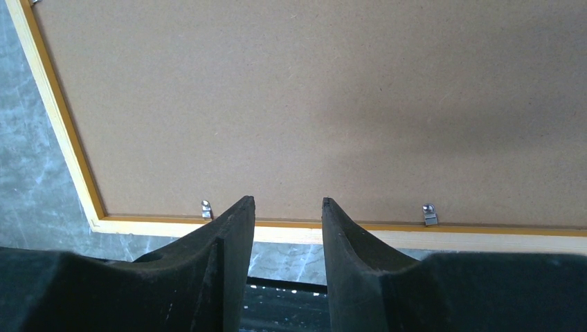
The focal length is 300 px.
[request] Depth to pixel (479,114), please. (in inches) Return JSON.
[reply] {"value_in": 7.4}
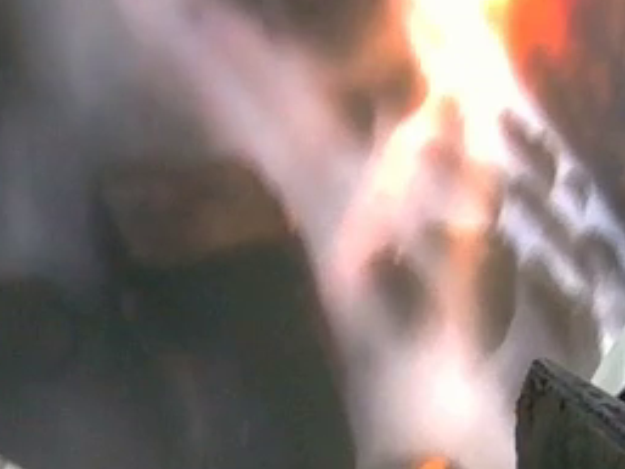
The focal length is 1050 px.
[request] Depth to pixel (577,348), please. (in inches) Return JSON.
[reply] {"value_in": 15.9}
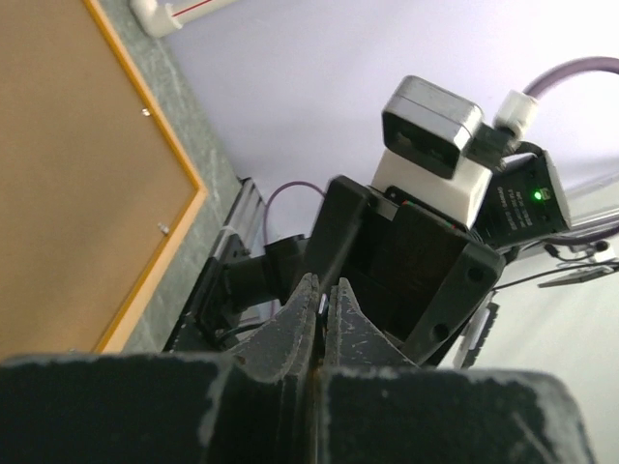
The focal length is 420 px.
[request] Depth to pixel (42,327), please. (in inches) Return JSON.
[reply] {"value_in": 12.0}
